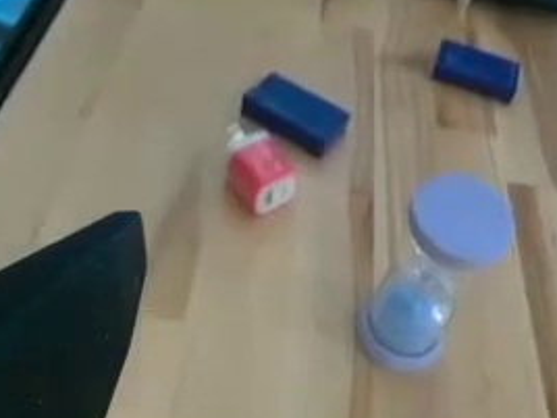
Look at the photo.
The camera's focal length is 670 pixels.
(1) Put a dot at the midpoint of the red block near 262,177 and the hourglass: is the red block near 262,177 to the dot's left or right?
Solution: left
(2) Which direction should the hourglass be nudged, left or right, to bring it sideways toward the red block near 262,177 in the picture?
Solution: left
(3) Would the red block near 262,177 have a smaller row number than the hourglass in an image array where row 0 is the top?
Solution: yes
